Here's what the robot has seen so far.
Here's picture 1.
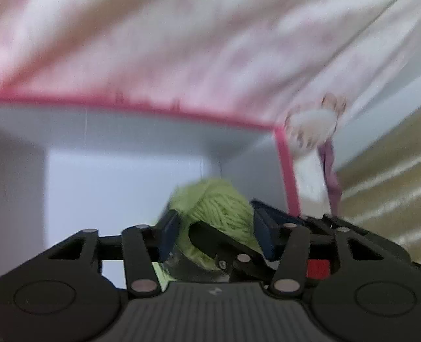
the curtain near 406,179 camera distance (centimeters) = 50.2
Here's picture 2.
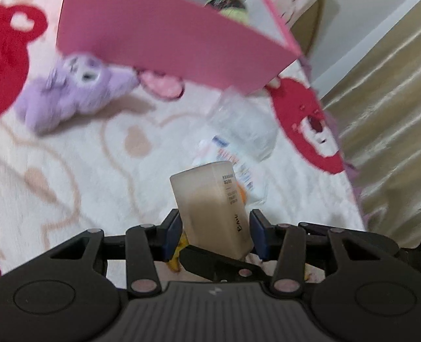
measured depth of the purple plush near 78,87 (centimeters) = 18.3
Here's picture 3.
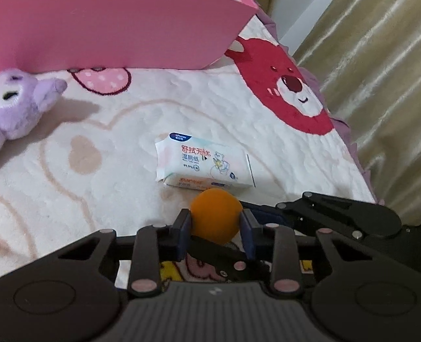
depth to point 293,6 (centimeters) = 79.2
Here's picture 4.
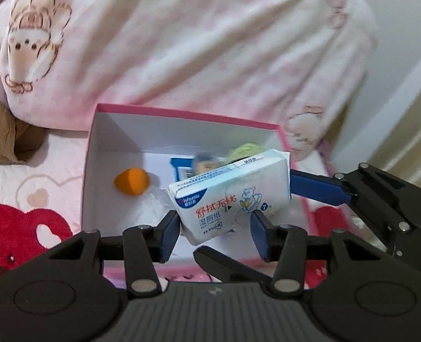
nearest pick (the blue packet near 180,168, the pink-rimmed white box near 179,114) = pink-rimmed white box
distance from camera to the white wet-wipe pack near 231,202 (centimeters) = 15.1
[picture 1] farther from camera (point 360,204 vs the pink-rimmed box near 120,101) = point 360,204
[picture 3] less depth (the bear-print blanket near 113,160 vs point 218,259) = point 218,259
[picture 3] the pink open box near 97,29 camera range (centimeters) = 17.8
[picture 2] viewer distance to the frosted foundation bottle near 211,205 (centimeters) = 15.2
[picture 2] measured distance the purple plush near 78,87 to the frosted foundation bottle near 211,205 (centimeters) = 15.3
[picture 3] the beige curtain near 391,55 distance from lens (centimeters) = 52.9
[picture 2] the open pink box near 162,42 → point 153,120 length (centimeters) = 8.7
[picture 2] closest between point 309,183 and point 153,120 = point 153,120
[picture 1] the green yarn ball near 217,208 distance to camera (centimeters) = 14.9
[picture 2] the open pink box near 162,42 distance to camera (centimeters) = 23.4
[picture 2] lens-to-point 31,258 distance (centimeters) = 13.6
